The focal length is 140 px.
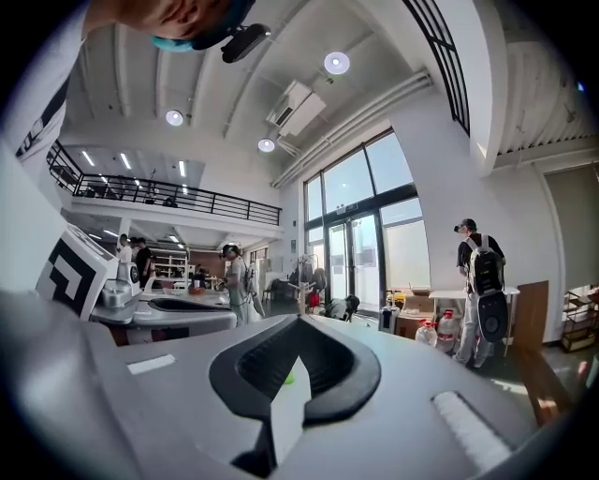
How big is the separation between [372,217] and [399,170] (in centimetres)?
119.8

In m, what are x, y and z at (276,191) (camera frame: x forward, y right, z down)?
(5.689, -0.956, -2.156)

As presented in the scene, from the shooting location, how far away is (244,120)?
3647mm

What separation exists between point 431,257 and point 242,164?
6285 mm

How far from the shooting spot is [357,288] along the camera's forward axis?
3093mm

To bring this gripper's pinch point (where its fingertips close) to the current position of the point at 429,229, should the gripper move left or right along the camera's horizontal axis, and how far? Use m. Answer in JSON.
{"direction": "right", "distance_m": 2.130}

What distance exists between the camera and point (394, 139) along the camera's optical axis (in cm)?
250.2

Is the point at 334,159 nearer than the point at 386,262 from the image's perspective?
No

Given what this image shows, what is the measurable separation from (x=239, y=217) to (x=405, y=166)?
495.3cm

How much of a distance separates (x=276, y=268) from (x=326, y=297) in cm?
224.5

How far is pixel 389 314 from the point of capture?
5.195 ft

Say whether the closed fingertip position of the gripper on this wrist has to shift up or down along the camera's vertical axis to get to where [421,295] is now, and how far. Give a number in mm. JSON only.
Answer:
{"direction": "down", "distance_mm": 718}

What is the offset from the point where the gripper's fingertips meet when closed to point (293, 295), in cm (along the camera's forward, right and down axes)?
(430.9, -18.8, 163.3)

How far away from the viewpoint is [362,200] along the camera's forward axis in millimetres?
3154

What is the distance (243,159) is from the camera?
4.957 m

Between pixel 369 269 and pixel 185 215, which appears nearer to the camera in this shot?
pixel 369 269

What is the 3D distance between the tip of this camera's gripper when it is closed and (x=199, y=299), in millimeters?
2001

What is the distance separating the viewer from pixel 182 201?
380.0cm

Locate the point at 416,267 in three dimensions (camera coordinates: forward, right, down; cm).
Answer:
(213.8, 214.0, 44.1)

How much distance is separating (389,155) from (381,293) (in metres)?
3.083

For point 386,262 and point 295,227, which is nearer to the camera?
point 386,262

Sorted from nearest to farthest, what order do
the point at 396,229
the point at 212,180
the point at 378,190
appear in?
the point at 396,229, the point at 378,190, the point at 212,180

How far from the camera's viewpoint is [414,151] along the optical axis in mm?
1999

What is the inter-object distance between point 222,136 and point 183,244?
579.7 cm

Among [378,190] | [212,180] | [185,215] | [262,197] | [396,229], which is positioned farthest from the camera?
[262,197]

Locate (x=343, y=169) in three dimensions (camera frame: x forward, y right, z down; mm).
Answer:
(3745, 1289, -2149)

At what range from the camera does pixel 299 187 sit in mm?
4889
